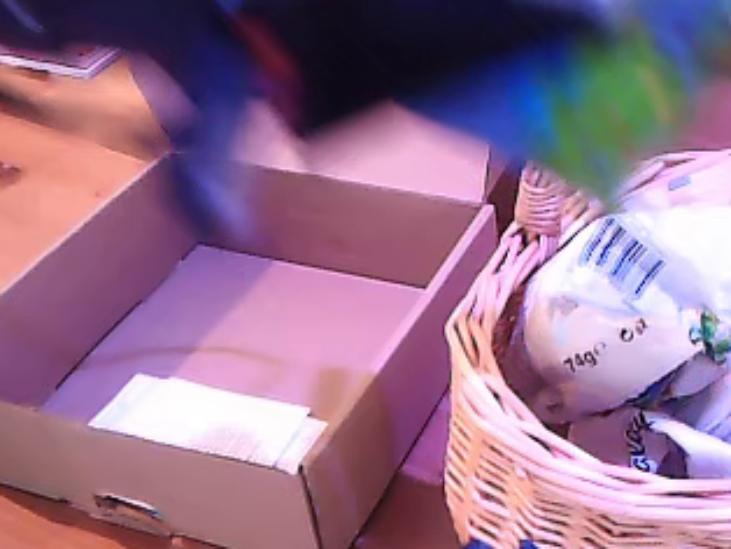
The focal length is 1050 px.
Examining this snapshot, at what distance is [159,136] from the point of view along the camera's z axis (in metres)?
0.765

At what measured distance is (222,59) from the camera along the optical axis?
26.5 centimetres

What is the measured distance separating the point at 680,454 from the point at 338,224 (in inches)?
10.86

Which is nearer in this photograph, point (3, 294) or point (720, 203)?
point (720, 203)

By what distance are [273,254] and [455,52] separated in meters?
0.376

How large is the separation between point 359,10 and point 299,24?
0.015 m

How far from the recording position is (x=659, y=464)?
372mm

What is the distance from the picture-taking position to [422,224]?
0.567m

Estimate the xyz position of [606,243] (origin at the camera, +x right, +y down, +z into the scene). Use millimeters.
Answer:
(88, -12, 380)

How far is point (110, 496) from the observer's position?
47.3 cm

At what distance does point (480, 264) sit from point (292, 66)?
0.949 ft

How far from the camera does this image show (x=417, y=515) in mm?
461

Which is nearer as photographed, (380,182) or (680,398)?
(680,398)

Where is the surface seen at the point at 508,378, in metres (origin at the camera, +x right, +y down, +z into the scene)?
(0.055, 0.040, 0.400)

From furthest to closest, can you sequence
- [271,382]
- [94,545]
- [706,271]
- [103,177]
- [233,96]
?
[103,177] > [271,382] > [94,545] > [706,271] > [233,96]

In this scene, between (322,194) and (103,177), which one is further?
(103,177)

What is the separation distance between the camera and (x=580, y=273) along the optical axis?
0.377m

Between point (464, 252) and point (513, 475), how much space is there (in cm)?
19.0

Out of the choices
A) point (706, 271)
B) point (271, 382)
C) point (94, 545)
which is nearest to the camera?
point (706, 271)

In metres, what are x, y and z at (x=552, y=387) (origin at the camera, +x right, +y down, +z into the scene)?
(0.069, 0.041, 0.381)

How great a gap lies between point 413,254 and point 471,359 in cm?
21.9

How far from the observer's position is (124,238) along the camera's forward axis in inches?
23.50

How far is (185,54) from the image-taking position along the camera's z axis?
0.895 ft
